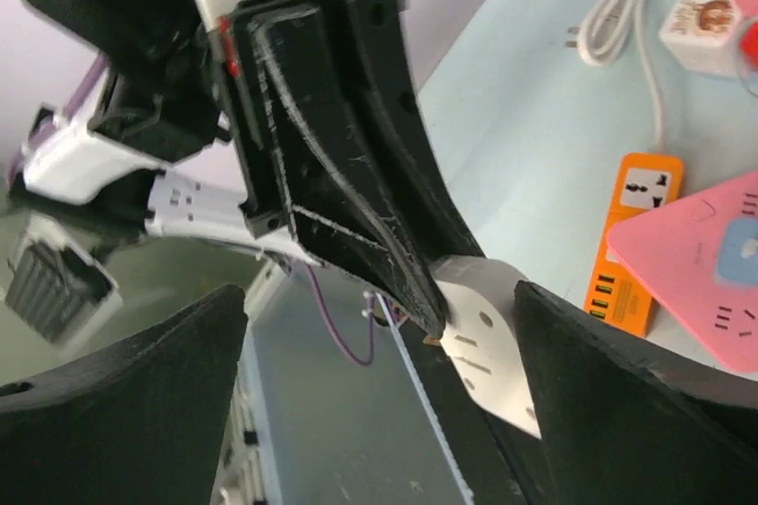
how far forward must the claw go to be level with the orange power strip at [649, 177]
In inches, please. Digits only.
8.6
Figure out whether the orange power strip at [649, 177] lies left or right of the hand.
right
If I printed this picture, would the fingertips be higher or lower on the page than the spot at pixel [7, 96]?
lower
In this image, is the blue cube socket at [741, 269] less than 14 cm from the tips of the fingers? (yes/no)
no
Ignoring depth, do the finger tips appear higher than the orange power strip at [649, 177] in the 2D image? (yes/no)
no
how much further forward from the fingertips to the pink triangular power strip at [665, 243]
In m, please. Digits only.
0.147
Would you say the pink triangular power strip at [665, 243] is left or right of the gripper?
right
